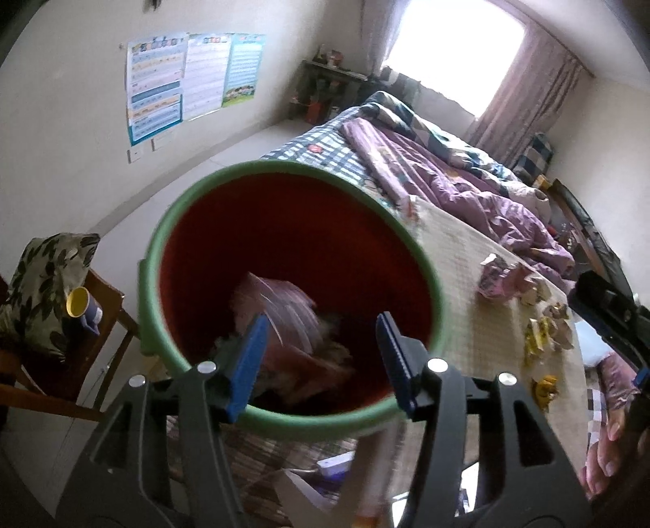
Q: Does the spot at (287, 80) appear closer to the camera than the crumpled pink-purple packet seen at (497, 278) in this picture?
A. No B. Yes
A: A.
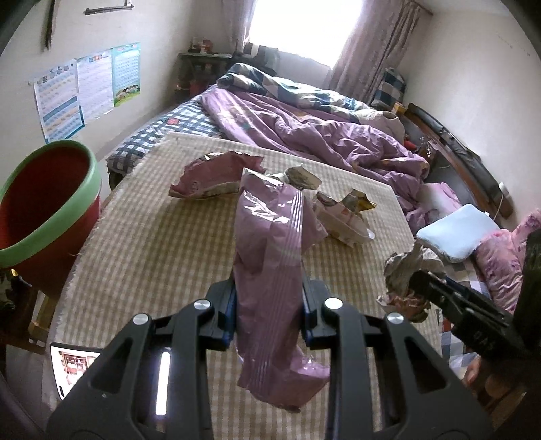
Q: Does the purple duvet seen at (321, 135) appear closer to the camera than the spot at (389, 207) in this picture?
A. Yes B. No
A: B.
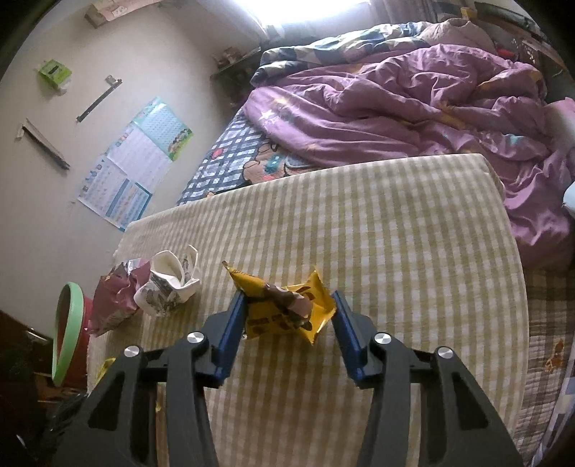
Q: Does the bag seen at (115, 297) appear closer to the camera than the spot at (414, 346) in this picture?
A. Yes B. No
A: B.
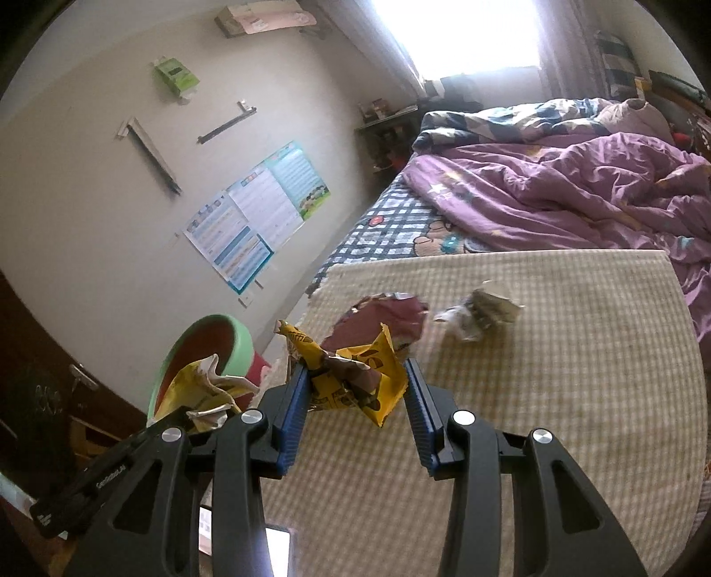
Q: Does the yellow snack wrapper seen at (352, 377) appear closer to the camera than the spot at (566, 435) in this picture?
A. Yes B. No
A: A.
